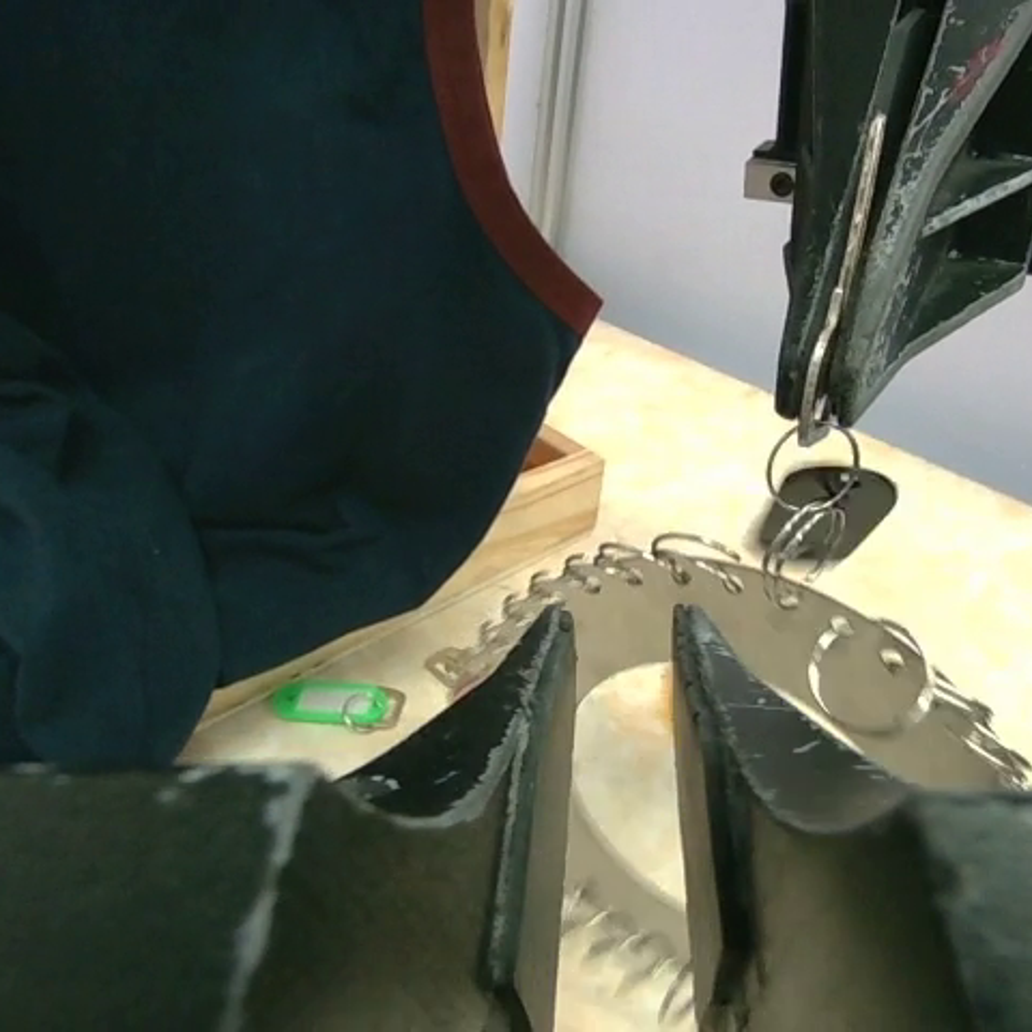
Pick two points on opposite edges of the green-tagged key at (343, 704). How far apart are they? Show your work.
Actual span ≈ 5.5 cm
Edges: (273, 699), (400, 709)
Span in pixels = √((400 − 273)² + (709 − 699)²) = 127 px
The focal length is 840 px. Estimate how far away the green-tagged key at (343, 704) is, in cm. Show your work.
Distance = focal length × actual span ÷ span in pixels = 840 × 5.5 ÷ 127 = 36.4 cm
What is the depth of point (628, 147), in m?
0.822
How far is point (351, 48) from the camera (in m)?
0.257
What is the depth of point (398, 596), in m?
0.351
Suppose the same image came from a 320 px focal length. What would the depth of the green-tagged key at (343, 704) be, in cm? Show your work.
Distance = focal length × actual span ÷ span in pixels = 320 × 5.5 ÷ 127 = 13.9 cm
